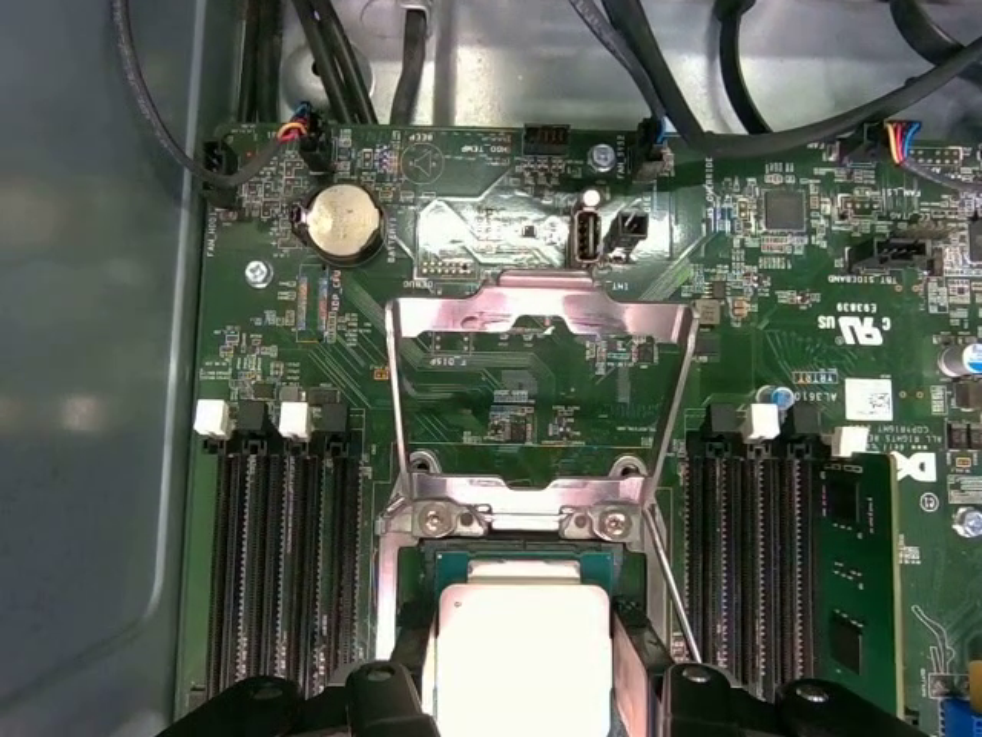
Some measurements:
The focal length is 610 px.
depth from camera for the motherboard
Answer in a sentence. Answer: It's roughly 6.1 in from the lens.
What would you say the width of the small white sticker at (x=867, y=395) is? Tell me briefly. Answer: Around 0.5 in across.
